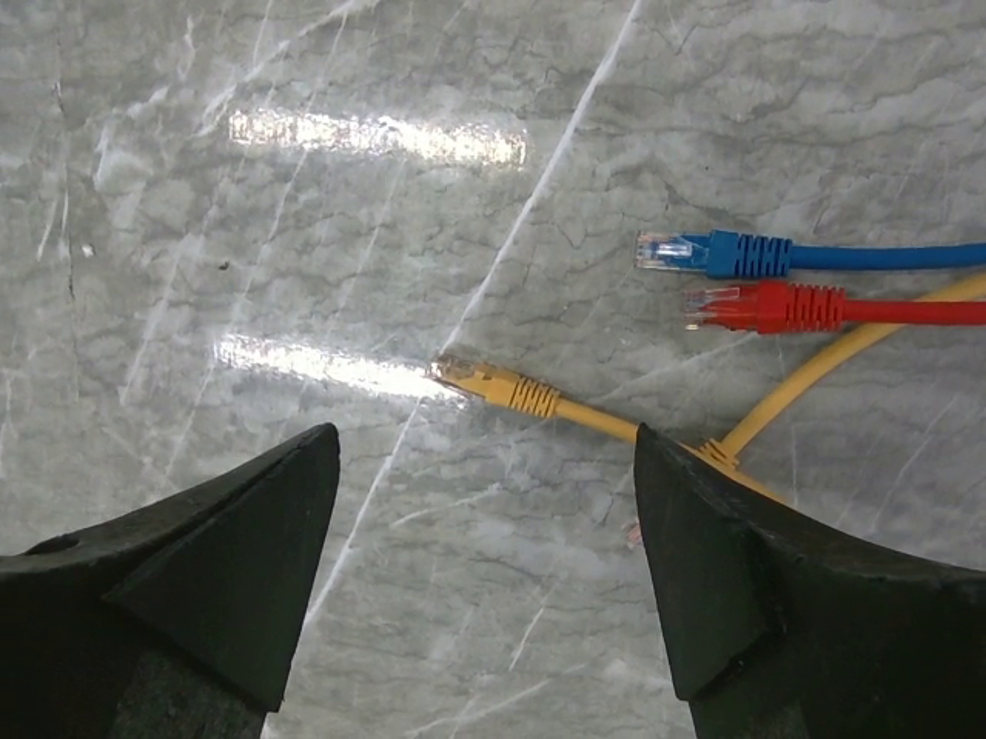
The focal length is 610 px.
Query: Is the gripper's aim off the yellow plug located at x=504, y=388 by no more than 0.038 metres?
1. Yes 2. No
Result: 1. Yes
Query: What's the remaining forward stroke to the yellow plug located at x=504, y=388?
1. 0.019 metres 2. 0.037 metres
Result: 2. 0.037 metres
